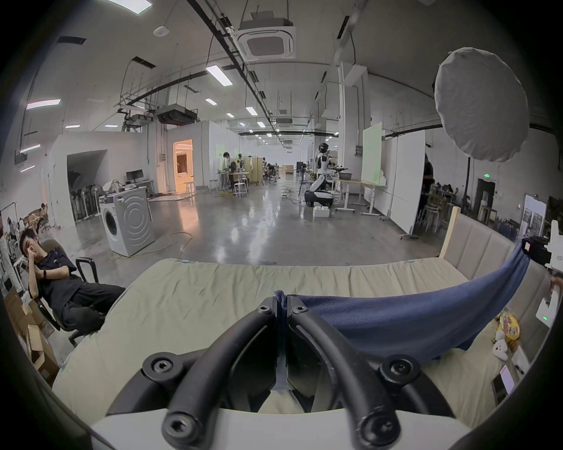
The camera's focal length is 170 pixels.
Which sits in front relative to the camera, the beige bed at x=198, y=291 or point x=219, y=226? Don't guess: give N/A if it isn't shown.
beige bed at x=198, y=291
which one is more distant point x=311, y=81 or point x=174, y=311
point x=311, y=81
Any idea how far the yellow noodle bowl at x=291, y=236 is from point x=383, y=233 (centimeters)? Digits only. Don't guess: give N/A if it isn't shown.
N/A
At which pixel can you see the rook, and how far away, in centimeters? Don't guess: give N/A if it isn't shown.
N/A
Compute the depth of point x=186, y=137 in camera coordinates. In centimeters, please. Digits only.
558
